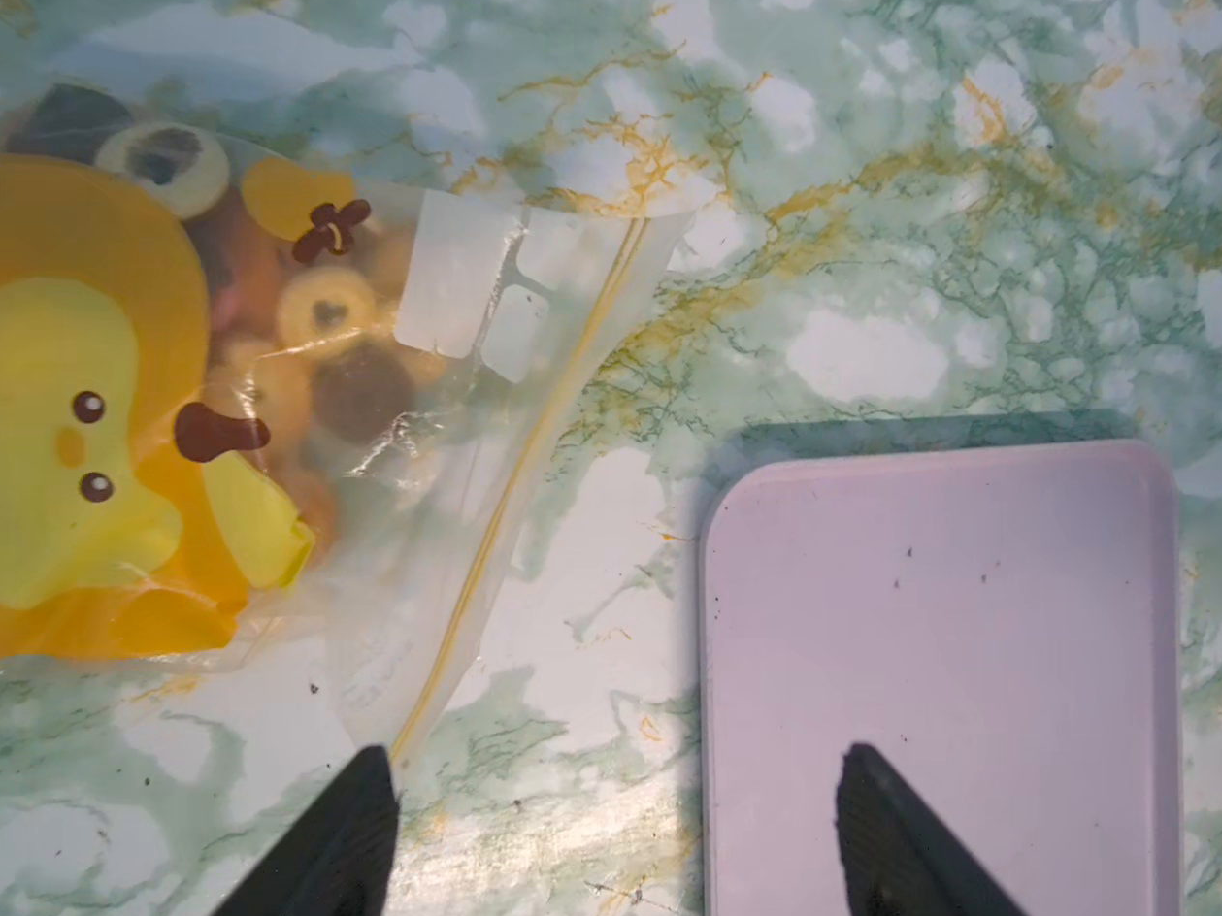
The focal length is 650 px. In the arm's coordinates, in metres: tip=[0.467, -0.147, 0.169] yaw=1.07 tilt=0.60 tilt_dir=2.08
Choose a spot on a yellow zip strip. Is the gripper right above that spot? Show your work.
Yellow zip strip: pixel (493, 529)
Going straight down, the gripper lands at: (462, 572)
Error right in the picture ≈ 0.011 m
Error up in the picture ≈ 0.015 m
Picture right, in the arm's axes = (cos(yaw), sin(yaw)) = (cos(1.07), sin(1.07)) = (0.480, 0.877)
Picture up, in the arm's axes = (-sin(yaw), cos(yaw)) = (-0.877, 0.480)
Move = error right · picture right + error up · picture up = 0.011 · (0.480, 0.877) + 0.015 · (-0.877, 0.480) = (-0.008, 0.017) m
New position = tip + move = (0.467, -0.147) + (-0.008, 0.017) = (0.459, -0.130) m
Distance to move = √((-0.008)² + 0.017²) = 0.019 m
Lined up (within 0.02 m)? 0.019 < 0.02, so yes
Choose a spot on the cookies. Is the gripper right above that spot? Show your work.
Cookies: pixel (339, 308)
Going straight down, the gripper lands at: (462, 572)
Error right in the picture ≈ -0.041 m
Error up in the picture ≈ 0.084 m
Picture right, in the arm's axes = (cos(yaw), sin(yaw)) = (cos(1.07), sin(1.07)) = (0.480, 0.877)
Picture up, in the arm's axes = (-sin(yaw), cos(yaw)) = (-0.877, 0.480)
Move = error right · picture right + error up · picture up = -0.041 · (0.480, 0.877) + 0.084 · (-0.877, 0.480) = (-0.093, 0.004) m
New position = tip + move = (0.467, -0.147) + (-0.093, 0.004) = (0.374, -0.143) m
Distance to move = √((-0.093)² + 0.004²) = 0.093 m
Lined up (within 0.02 m)? 0.093 ≥ 0.02, so no
